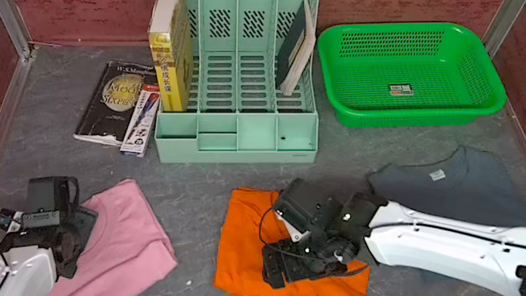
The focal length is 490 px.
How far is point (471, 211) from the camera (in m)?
0.967
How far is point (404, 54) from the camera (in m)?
1.189
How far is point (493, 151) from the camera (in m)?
1.040
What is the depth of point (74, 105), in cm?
110.6
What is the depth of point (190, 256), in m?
0.897
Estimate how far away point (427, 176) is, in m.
0.986
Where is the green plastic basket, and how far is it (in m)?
(375, 76), 1.171 m
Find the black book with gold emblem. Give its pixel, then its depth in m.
(106, 116), 1.068 m
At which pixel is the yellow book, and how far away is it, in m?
(172, 47), 0.897 m
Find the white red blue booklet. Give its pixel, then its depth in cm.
(142, 118), 104.7 cm
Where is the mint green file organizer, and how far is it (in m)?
(254, 47), 1.172 m
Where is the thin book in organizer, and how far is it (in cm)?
(296, 52), 103.2 cm
